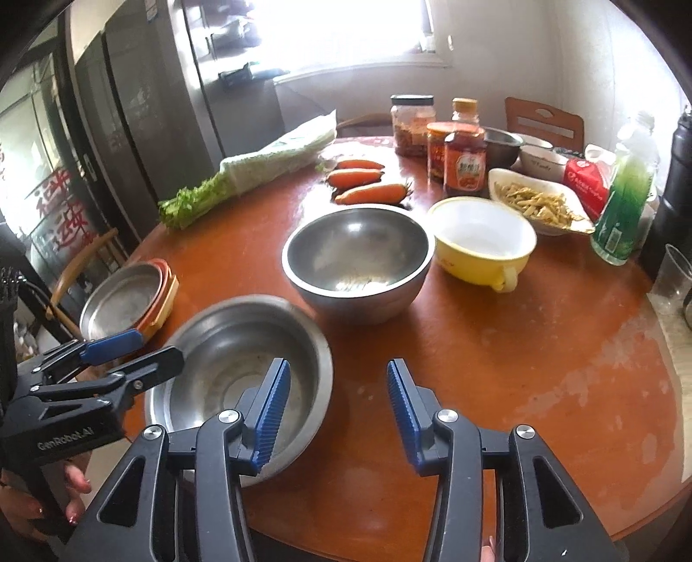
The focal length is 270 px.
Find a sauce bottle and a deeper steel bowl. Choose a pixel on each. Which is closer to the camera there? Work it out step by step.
Sauce bottle: pixel (465, 151), depth ≈ 29.1 cm
Deeper steel bowl: pixel (359, 260), depth ≈ 23.1 cm
Comparison: 23.1 < 29.1
Closer to the camera: deeper steel bowl
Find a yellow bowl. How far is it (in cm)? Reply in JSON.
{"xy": [482, 240], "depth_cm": 26.0}
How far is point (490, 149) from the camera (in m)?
0.393
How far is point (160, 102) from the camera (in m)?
0.643
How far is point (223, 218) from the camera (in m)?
0.422
